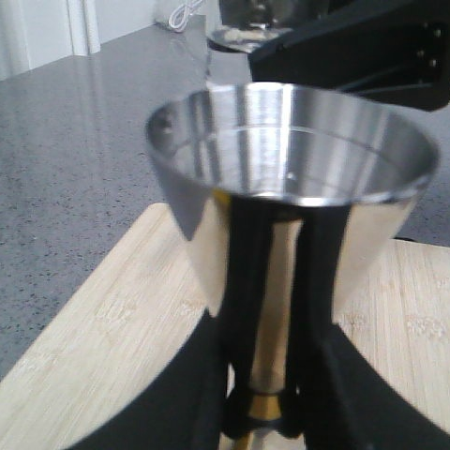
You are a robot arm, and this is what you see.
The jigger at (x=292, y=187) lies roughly 4.4cm from the fingertips.
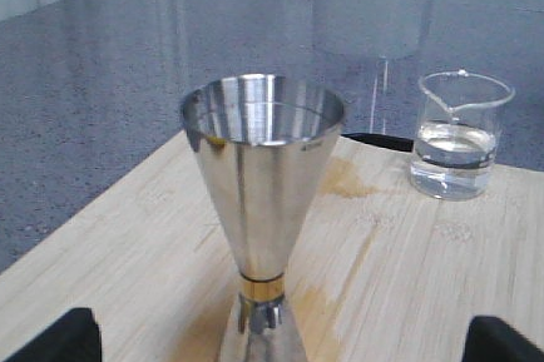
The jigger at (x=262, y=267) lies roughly 7.3cm from the fingertips.
